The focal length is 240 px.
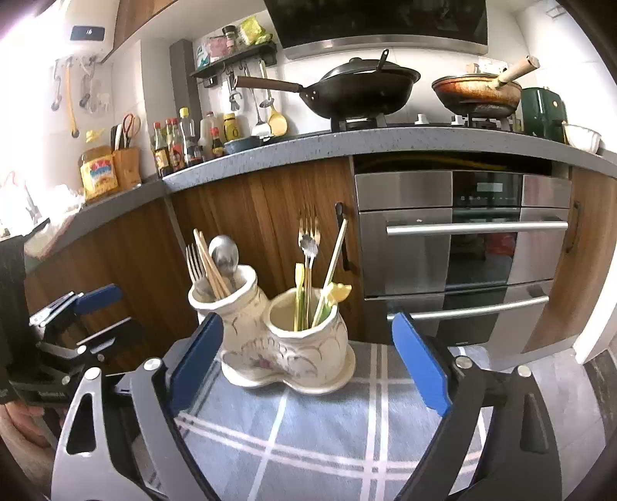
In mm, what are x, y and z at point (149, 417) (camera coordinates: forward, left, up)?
(42, 43, -45)

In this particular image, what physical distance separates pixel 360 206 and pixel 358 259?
0.119 meters

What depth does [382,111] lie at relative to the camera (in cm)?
55.3

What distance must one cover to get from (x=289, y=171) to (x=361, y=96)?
30.3 centimetres

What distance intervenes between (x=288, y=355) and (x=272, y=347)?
2.1 centimetres

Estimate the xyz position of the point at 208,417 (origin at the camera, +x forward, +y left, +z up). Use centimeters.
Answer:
(24.1, 13.0, -21.9)

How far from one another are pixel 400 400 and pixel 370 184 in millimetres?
372

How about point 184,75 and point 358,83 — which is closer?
point 358,83

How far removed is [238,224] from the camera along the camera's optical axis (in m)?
0.538

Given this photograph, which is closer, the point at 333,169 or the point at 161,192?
the point at 333,169

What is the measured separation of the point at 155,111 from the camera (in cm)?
74.9

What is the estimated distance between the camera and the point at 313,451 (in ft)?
0.629

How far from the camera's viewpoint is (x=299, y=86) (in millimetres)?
504

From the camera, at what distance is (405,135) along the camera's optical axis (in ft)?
1.143

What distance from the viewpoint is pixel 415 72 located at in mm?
449

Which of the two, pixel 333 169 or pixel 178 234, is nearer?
pixel 333 169

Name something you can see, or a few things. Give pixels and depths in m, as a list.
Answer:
- gold fork (309, 235): 0.288 m
- grey counter (347, 143): 0.380 m
- steel spoon (224, 253): 0.284 m
- wok (363, 93): 0.494 m
- cream double ceramic utensil holder (285, 339): 0.218 m
- steel oven (463, 239): 0.431 m

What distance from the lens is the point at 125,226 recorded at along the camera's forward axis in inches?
16.27
